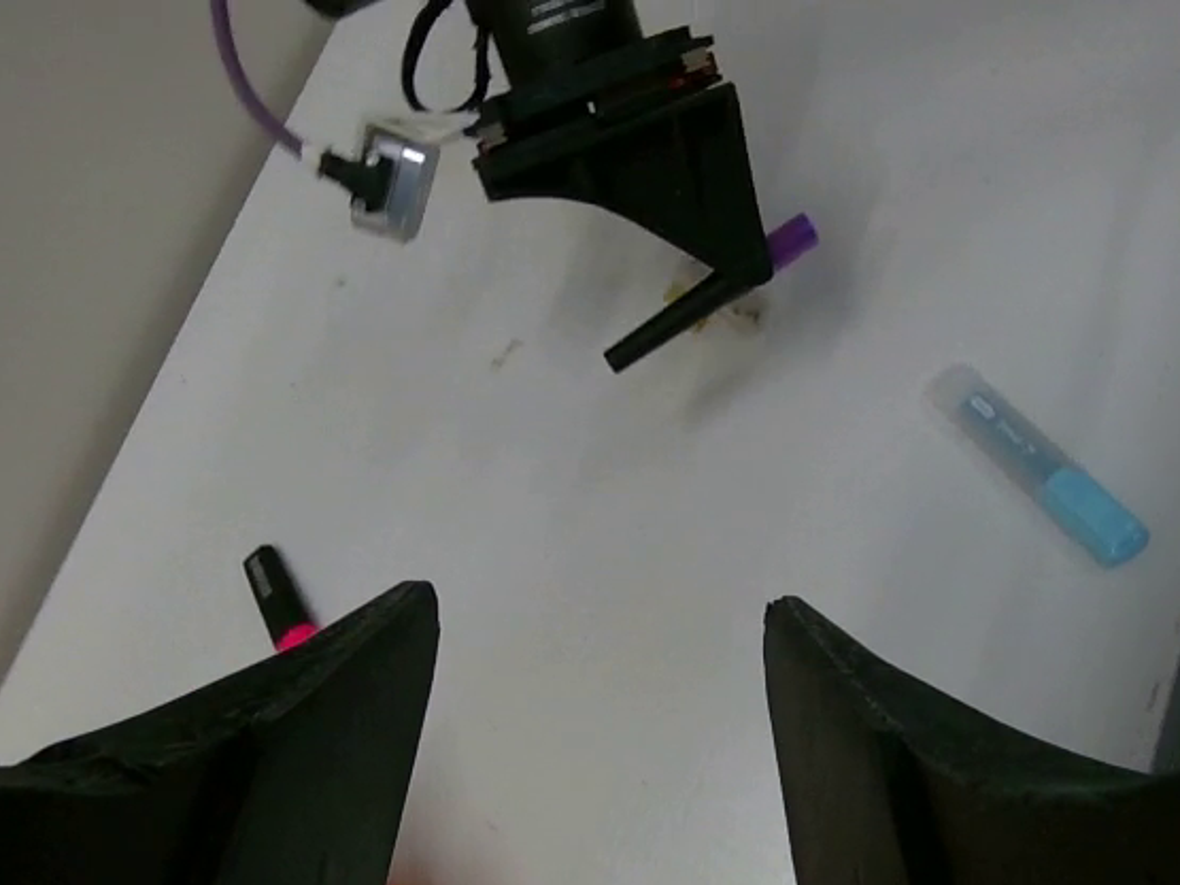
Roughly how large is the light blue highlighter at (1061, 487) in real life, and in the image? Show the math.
Real size ≈ 12.3 cm
Endpoints: (937, 377), (1134, 553)
Size in the image = √((1134 − 937)² + (553 − 377)²) = 264 px
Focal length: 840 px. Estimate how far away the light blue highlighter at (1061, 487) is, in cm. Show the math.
Depth = focal length × real size / size in the image = 840 × 12.3 / 264 = 39.1 cm
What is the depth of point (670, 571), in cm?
43.9
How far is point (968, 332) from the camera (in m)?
0.419
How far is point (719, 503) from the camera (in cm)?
44.1
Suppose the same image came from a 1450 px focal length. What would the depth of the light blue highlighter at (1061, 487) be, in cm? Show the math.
Depth = focal length × real size / size in the image = 1450 × 12.3 / 264 = 67.6 cm
